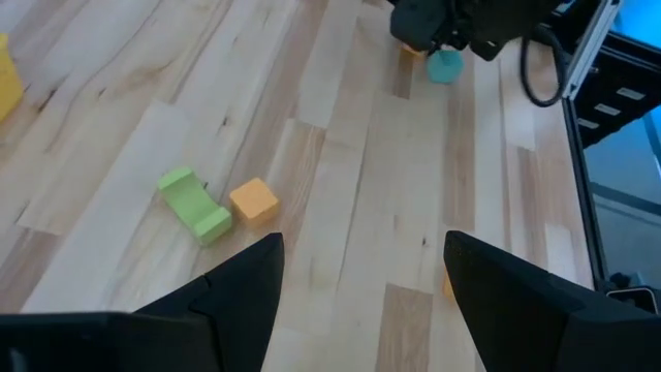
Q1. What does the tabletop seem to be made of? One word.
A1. Wood

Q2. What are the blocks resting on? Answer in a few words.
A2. A light wooden tabletop

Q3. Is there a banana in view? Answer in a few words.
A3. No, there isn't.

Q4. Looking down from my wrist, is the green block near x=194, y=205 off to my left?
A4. yes

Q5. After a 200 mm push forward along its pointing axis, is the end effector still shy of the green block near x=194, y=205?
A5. no

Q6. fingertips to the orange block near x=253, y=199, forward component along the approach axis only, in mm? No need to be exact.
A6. 161

